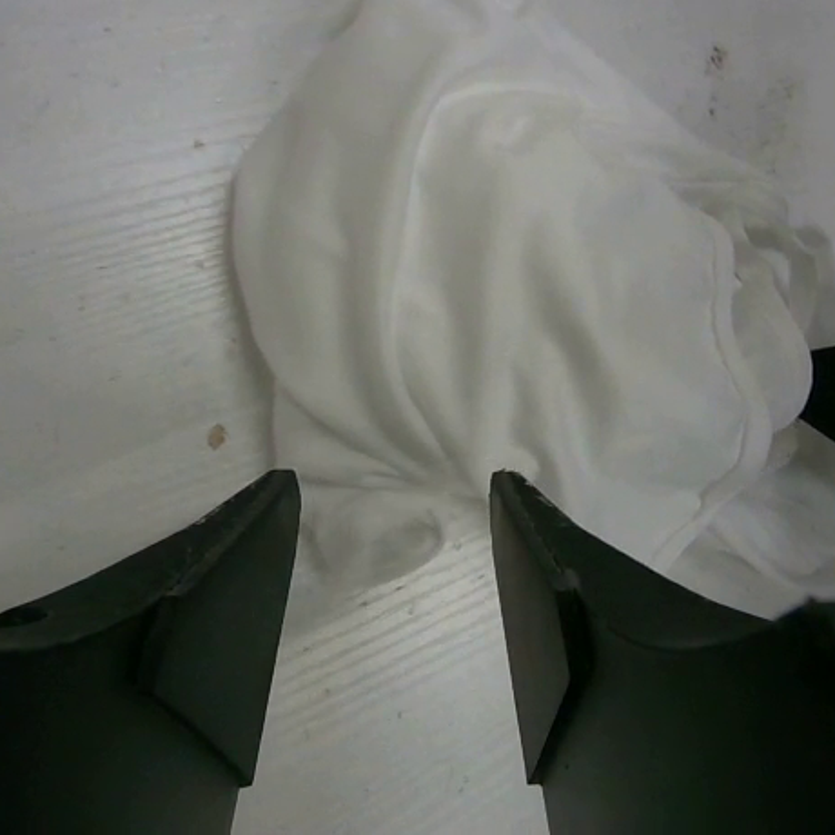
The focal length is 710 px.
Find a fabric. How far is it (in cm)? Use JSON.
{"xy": [501, 271], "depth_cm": 15.2}
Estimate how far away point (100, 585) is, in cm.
8.7
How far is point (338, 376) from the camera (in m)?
0.16
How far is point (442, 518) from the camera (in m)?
0.18
